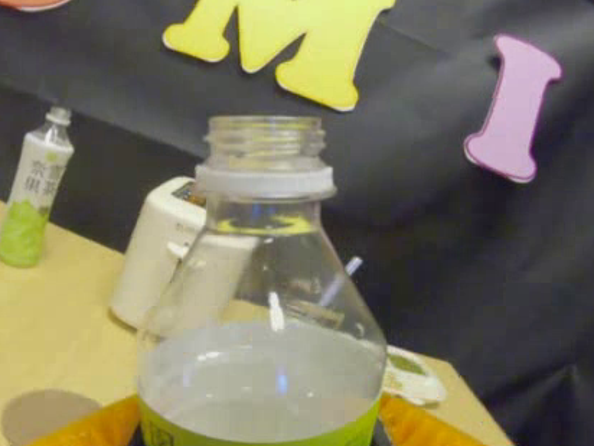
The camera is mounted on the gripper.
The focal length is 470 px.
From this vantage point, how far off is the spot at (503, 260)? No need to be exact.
It's 82 cm away.
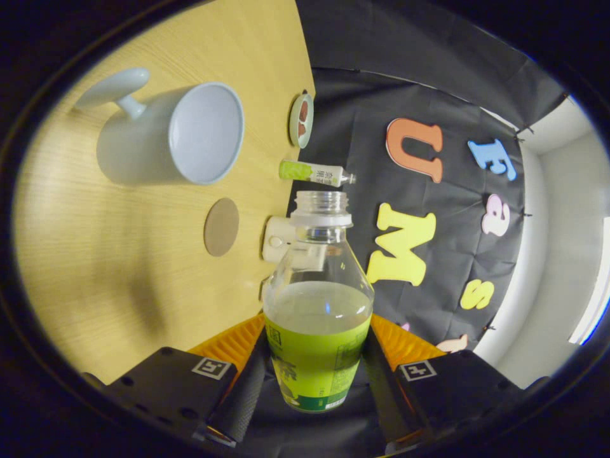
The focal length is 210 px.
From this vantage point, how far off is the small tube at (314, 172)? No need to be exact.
It's 51 cm away.
